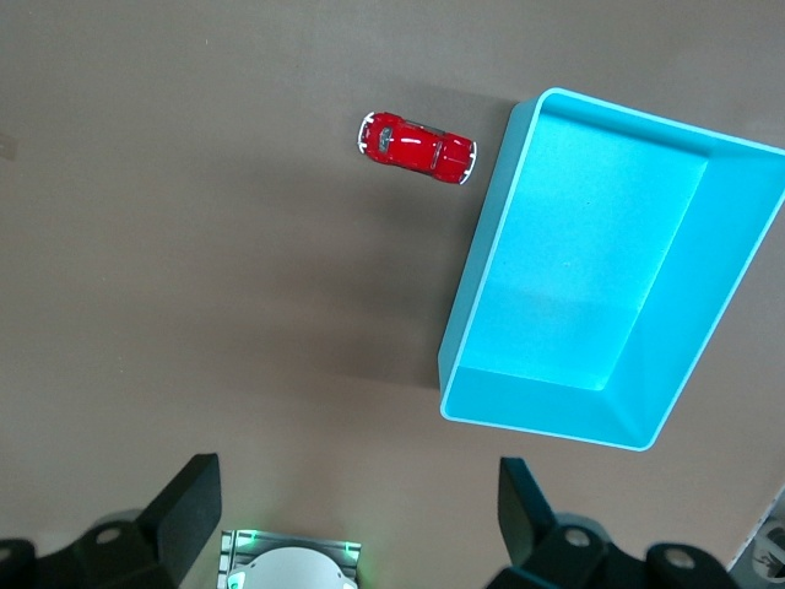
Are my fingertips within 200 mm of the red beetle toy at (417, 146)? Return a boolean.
False

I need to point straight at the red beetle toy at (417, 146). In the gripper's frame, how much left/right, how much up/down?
34 mm to the right / 167 mm up

